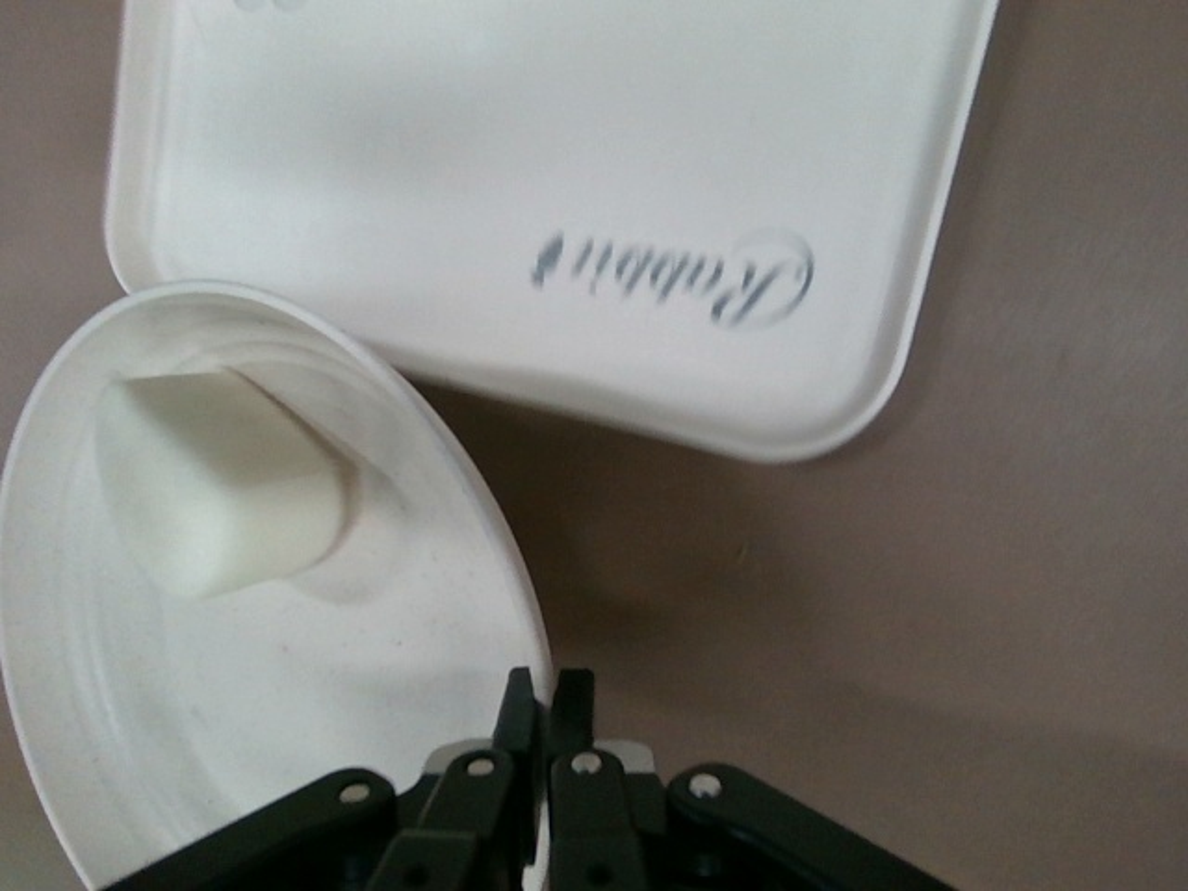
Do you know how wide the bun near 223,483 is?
6 cm or so.

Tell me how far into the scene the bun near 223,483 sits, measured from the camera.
It's roughly 18 cm from the lens.

